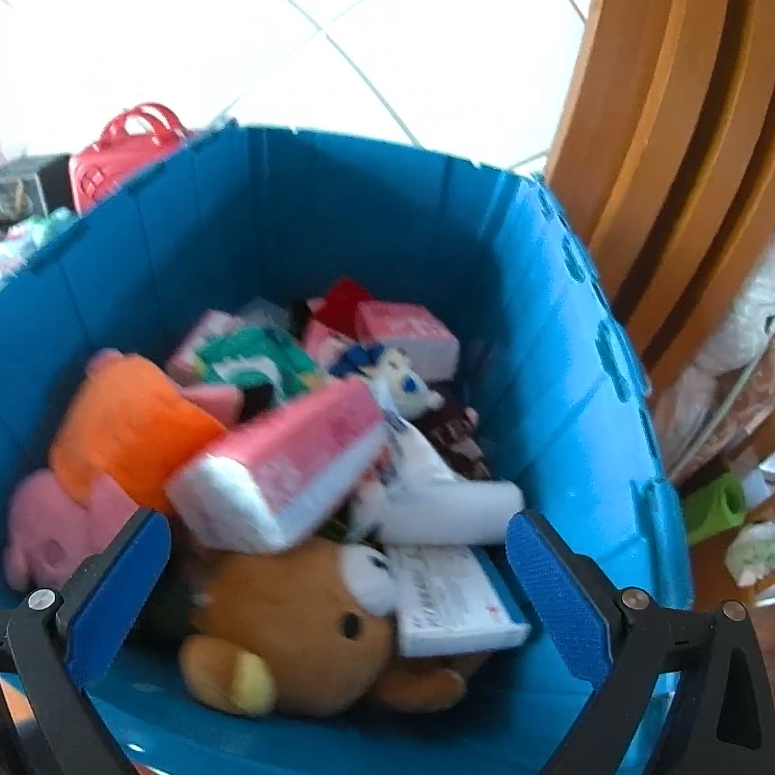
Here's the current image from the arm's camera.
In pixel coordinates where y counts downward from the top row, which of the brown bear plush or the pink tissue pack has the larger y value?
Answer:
the brown bear plush
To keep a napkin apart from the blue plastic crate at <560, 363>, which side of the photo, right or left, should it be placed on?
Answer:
left
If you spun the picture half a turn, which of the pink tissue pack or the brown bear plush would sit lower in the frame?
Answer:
the pink tissue pack
